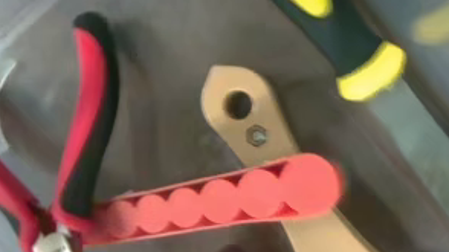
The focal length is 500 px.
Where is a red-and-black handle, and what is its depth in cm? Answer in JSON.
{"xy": [96, 104], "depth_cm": 17.3}
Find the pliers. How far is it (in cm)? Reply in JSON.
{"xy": [49, 226], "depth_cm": 17.3}
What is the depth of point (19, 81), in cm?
20.6
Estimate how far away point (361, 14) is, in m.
0.171
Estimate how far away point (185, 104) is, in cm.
19.9
